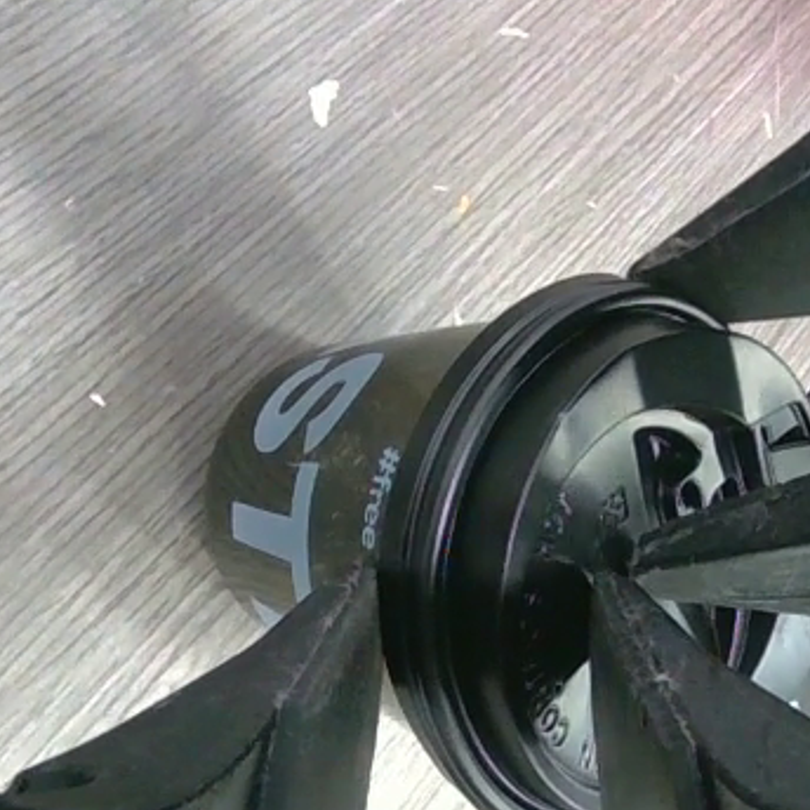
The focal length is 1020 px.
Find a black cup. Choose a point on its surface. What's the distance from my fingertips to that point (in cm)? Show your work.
Where the fingertips would meet: pixel (482, 587), depth ≈ 14.9 cm
Black cup: pixel (467, 457), depth ≈ 13.8 cm
Ahead = object depth − fingertip depth = 13.8 − 14.9 = -1.1 cm
Right of the fingertips ≈ -0.2 cm
Down from the fingertips ≈ -1.9 cm
Straight-line distance = √(ahead² + right² + down²) = √((-1.1)² + (-0.2)² + (-1.9)²) = 2.2 cm
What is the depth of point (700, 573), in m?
0.142
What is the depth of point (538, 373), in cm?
14.3
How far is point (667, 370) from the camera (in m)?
0.148
